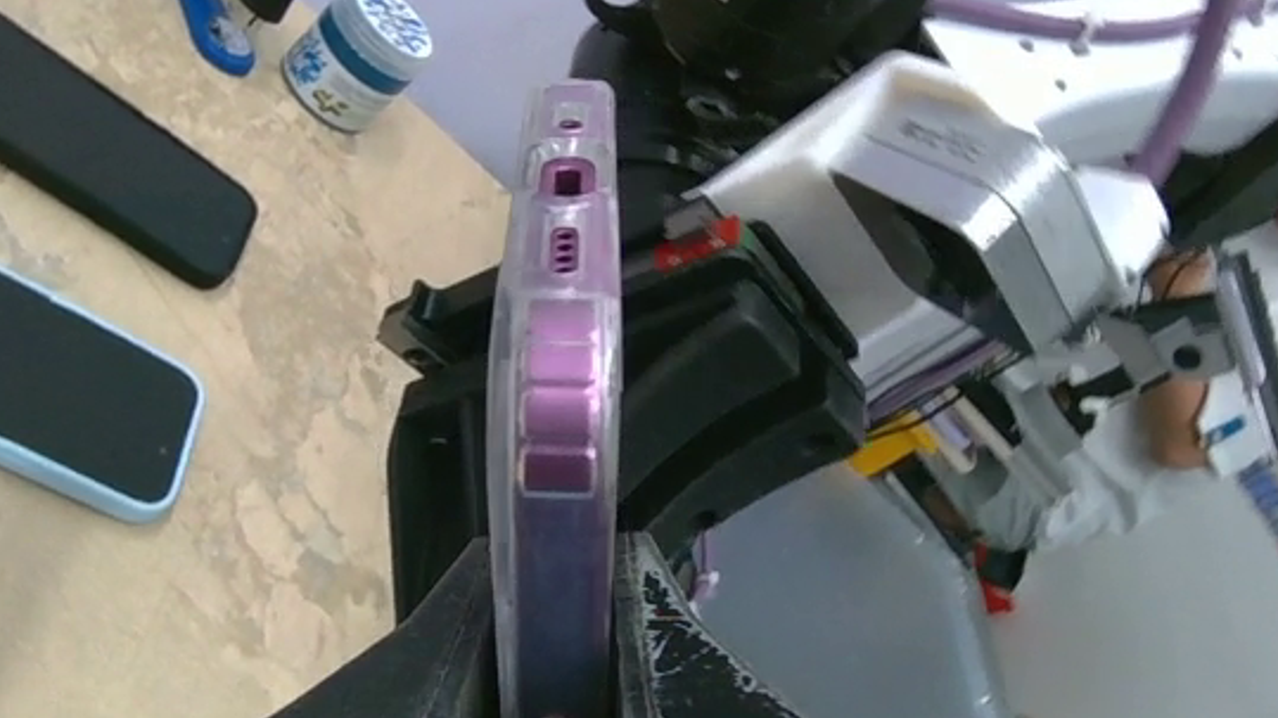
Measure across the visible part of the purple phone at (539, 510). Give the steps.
Real size: about 1.1 cm
Opposite edges: (493, 509), (616, 512)
Size in the image = sqrt((616 - 493)^2 + (512 - 509)^2) = 123 px
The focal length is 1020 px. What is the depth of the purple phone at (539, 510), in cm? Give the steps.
Depth = focal length * real size / size in the image = 1020 * 1.1 / 123 = 9.1 cm
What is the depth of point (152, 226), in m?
0.451
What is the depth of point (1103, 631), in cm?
261.3
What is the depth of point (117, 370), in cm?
39.3
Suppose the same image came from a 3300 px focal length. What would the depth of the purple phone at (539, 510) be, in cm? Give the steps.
Depth = focal length * real size / size in the image = 3300 * 1.1 / 123 = 29.5 cm
